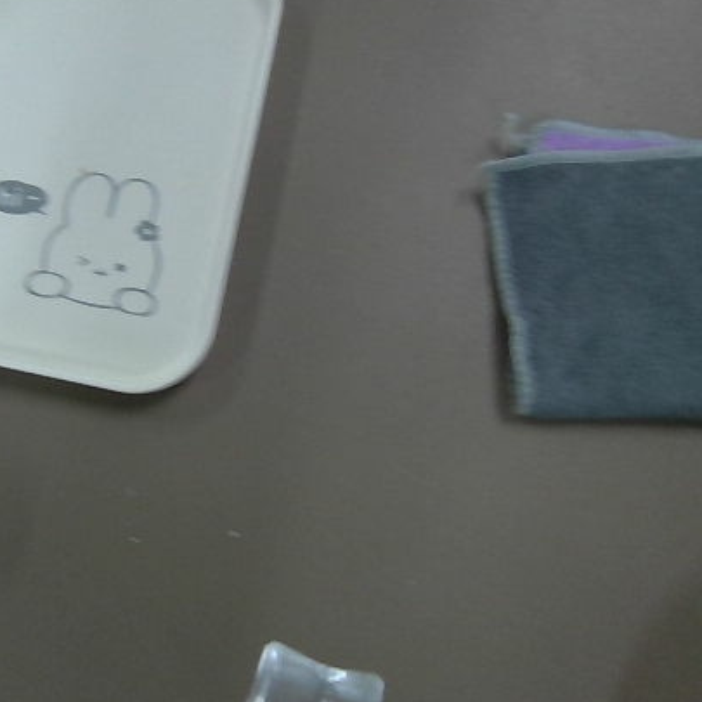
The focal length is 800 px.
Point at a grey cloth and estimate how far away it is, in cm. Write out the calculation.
Location: (642, 257)
Edge pixels: (634, 149), (644, 418)
Apparent size = √((644 - 634)² + (418 - 149)²) = 269 px
Actual size ≈ 11.7 cm
Depth = focal length × actual size / apparent size = 800 × 11.7 / 269 = 34.8 cm
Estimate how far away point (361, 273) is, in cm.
35.4
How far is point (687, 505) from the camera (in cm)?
32.6
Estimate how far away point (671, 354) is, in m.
0.328
